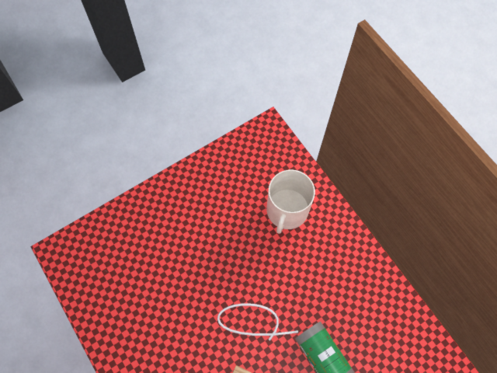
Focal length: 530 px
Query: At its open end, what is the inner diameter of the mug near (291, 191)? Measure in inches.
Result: 3.5
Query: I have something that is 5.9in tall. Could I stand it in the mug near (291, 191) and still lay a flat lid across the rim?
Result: nope
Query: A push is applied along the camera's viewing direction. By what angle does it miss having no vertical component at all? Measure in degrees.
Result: 68
